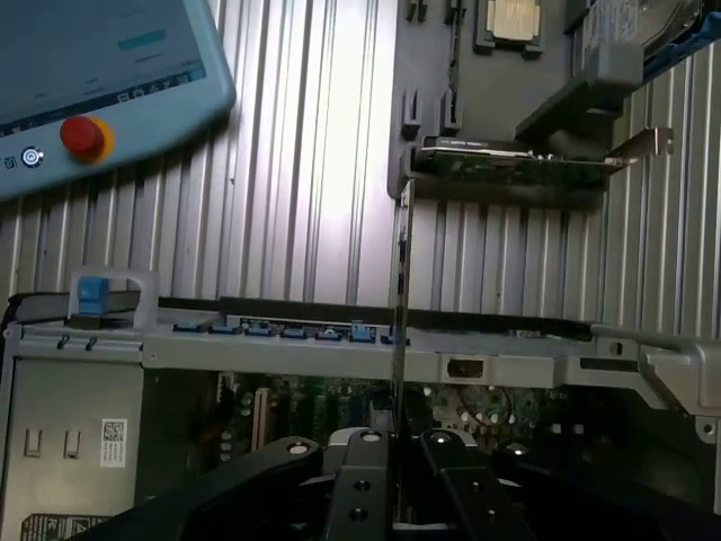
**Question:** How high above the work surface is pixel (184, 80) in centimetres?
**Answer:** 3.6 cm

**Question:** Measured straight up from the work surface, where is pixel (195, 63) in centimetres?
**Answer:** 3.7 cm

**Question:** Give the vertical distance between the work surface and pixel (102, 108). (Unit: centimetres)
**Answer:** 3.7 cm

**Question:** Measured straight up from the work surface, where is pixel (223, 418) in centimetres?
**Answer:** 1.6 cm

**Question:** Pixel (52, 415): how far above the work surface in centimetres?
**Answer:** 16.1 cm

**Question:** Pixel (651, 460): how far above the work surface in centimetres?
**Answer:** 9.8 cm

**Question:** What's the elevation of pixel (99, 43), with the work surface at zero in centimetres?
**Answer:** 3.4 cm

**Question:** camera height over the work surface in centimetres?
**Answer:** 40.5 cm

